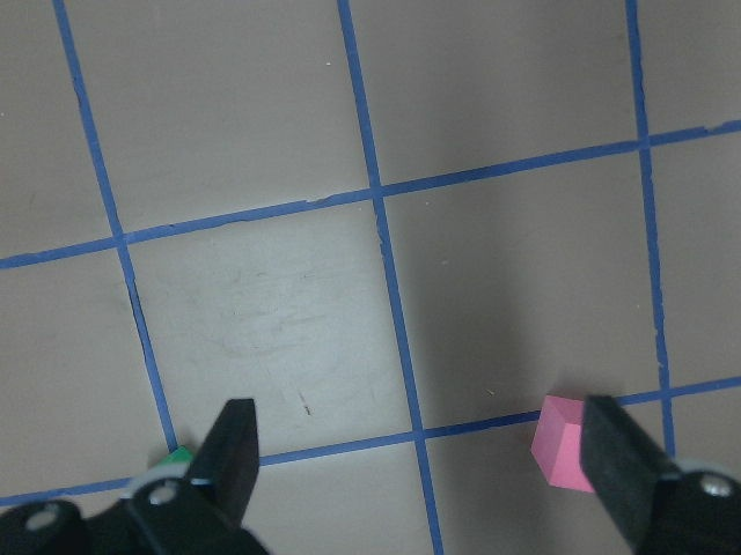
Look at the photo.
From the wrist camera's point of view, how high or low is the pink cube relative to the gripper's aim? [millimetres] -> down 163
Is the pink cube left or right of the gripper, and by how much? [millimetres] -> right 138
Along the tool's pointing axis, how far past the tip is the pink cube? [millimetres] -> 271
